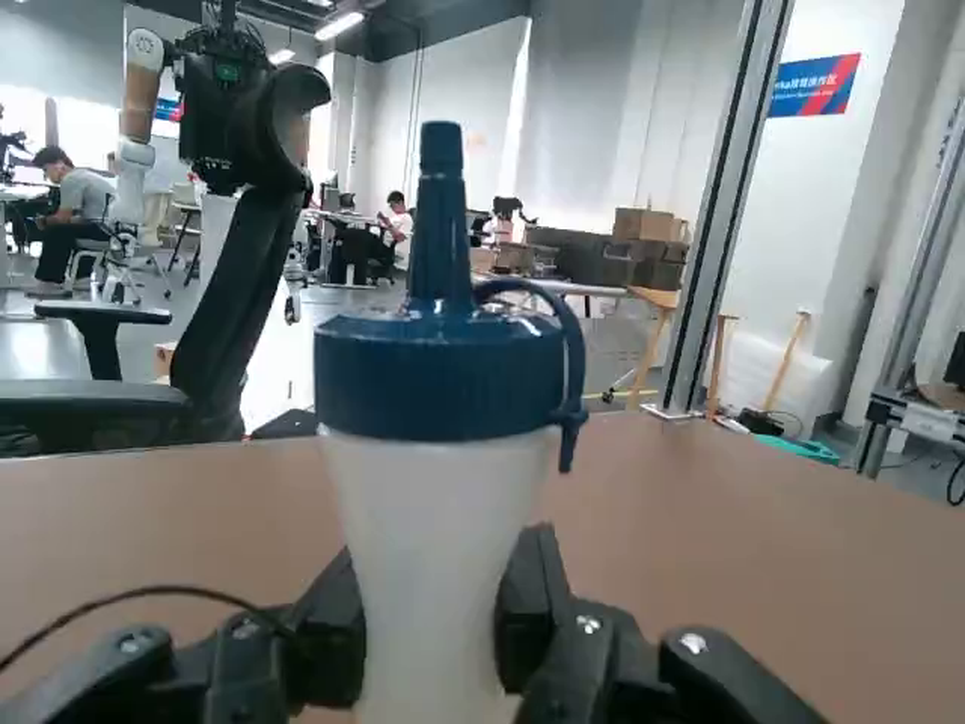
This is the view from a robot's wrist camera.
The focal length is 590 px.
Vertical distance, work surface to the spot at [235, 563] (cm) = 0.0
